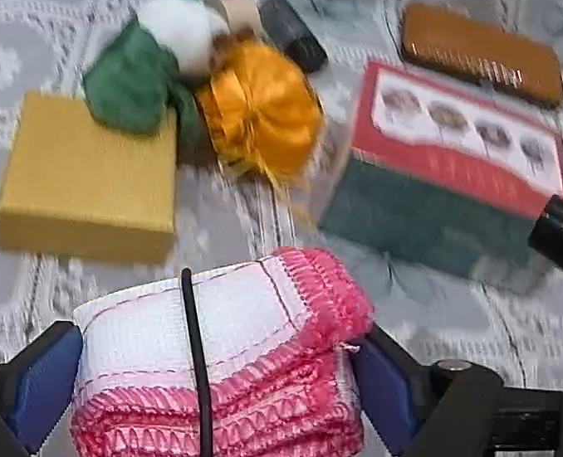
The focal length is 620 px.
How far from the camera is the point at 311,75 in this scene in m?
0.45

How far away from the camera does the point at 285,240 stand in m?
0.34

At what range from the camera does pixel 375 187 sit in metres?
0.32

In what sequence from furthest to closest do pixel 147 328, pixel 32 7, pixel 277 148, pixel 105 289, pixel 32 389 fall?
pixel 32 7 > pixel 277 148 > pixel 105 289 > pixel 147 328 > pixel 32 389

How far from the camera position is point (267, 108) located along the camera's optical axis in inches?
13.44

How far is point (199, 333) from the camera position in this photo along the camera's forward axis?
0.13m

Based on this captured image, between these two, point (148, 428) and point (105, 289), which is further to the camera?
point (105, 289)

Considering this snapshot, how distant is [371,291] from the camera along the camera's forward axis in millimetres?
329

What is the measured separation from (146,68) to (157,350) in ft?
0.71

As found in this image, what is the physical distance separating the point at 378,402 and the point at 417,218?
8.60 inches

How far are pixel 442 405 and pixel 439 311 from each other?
0.806ft

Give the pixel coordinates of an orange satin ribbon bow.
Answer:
(260, 117)

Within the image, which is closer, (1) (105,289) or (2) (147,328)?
(2) (147,328)

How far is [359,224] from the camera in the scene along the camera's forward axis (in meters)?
0.34

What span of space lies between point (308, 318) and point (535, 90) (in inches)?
17.26

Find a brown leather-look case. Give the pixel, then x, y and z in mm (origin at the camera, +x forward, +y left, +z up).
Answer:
(485,51), at (504, -181, 151)

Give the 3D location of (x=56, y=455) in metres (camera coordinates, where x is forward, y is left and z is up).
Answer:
(0.236, 0.093, -0.098)

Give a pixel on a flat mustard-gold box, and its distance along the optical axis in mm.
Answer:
[88,179], 289 mm

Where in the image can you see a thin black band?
(200,379)

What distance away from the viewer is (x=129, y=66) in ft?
1.01

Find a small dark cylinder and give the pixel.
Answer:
(291, 36)

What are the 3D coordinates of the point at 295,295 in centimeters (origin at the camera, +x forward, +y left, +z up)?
(13.8, -0.3, -1.5)
